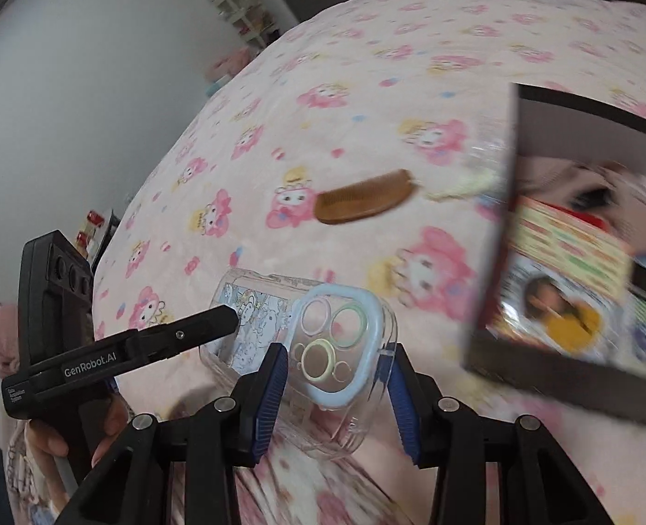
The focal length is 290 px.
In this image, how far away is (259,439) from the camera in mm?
69

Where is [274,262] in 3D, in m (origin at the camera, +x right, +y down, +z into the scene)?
(-0.057, 0.000, 0.334)

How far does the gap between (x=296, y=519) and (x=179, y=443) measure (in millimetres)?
201

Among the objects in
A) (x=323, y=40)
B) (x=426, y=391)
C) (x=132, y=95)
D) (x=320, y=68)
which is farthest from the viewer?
(x=132, y=95)

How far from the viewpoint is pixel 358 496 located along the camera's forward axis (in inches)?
6.49

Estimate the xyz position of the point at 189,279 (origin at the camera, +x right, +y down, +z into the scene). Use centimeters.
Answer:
(-19.8, 2.3, 39.2)

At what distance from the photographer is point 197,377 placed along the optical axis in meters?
0.294

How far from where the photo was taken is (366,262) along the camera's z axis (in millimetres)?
280

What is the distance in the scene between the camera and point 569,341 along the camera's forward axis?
5.11 inches

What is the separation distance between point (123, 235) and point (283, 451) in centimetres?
67.8

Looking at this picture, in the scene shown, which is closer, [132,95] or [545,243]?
[545,243]

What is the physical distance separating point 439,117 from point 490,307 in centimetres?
27.9

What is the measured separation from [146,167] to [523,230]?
7.147 ft

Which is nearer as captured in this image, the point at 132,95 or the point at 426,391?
the point at 426,391

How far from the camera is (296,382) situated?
11.9 cm

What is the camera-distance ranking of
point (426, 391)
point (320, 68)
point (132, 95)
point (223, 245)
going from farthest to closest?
point (132, 95)
point (320, 68)
point (223, 245)
point (426, 391)

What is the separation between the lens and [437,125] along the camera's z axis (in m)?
0.322

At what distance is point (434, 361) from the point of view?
203mm

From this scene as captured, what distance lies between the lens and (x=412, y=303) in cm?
23.7

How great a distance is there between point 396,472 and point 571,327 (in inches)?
6.60

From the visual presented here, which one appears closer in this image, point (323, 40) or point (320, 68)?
point (320, 68)

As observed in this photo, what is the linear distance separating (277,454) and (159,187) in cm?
65.9

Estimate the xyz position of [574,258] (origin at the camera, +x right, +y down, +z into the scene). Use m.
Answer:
(0.183, -0.006, 0.148)
